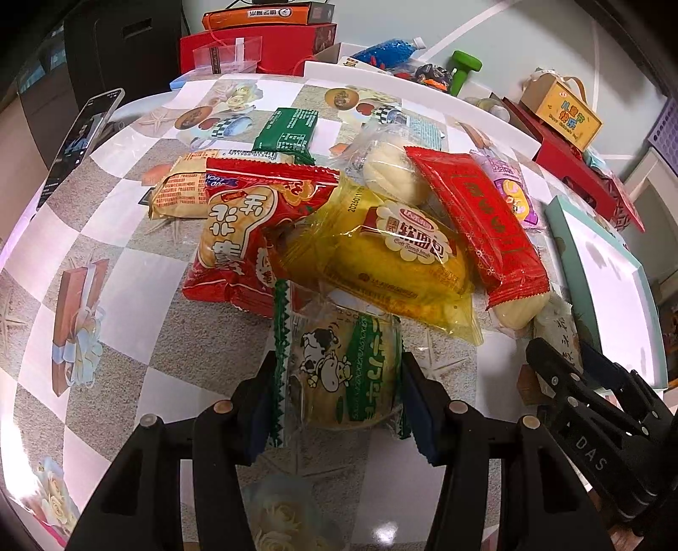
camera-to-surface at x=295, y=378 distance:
8.9 centimetres
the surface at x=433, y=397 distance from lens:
8.1 centimetres
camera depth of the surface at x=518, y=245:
12.6 centimetres
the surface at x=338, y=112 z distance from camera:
23.5 centimetres
